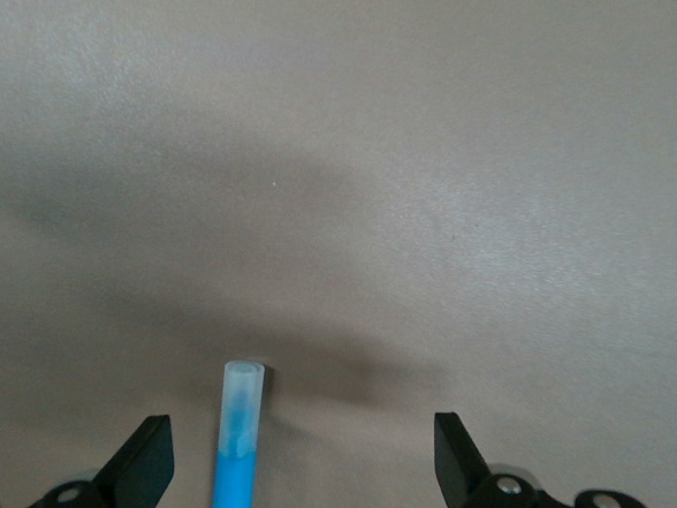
What's the distance to point (660, 71) from the camera position? [metres] Number only. Answer: 0.167
Estimate the camera's range to point (347, 264). [metres] Number only. Answer: 0.171
From where this photo was taken, how far away is point (211, 227)? [metres] Number only. Answer: 0.168
Determine the distance from point (273, 93) to point (660, 71). [metres] Number only. Answer: 0.144
